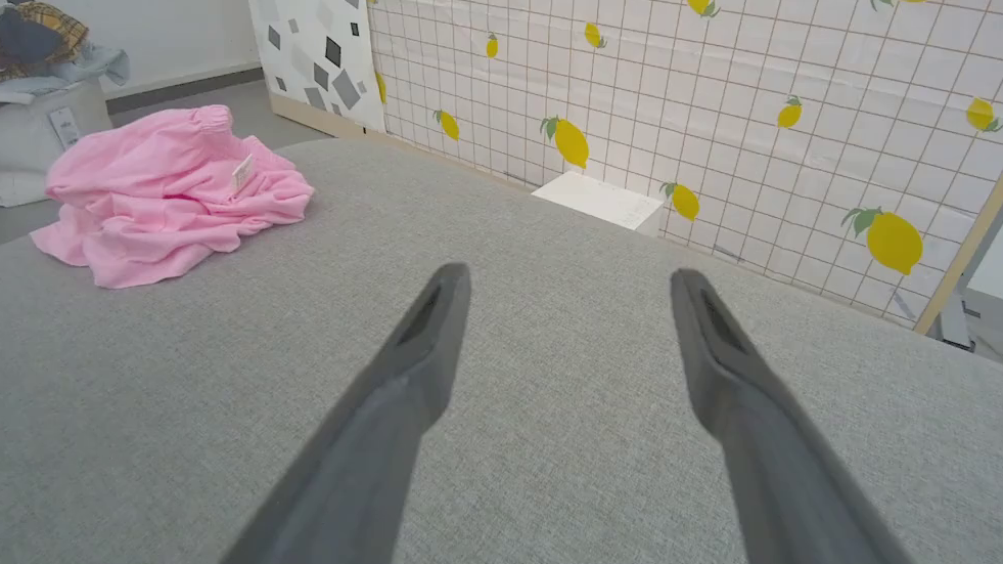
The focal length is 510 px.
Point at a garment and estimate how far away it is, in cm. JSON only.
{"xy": [168, 200], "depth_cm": 36.1}
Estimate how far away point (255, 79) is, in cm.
192.3
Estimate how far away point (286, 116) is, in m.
1.600
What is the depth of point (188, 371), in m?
0.285
